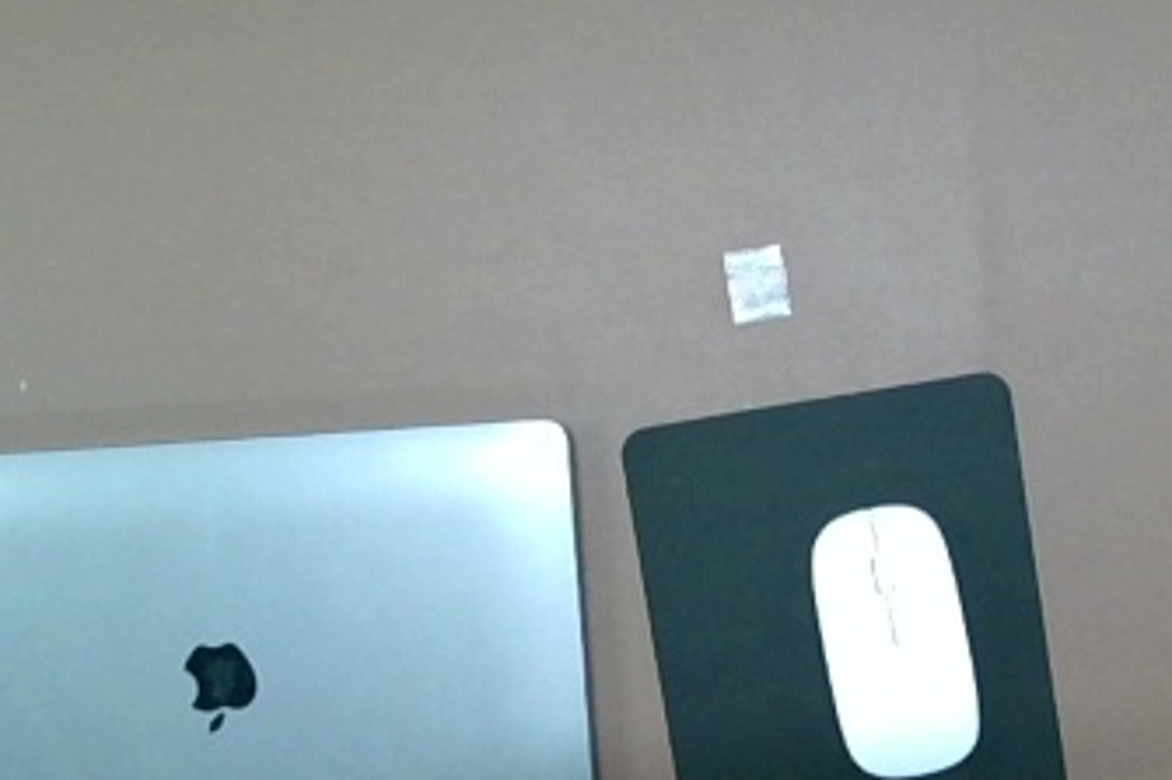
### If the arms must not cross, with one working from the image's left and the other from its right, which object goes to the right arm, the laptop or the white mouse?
the white mouse

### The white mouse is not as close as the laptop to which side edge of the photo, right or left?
left

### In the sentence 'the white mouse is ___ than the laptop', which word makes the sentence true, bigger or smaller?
smaller

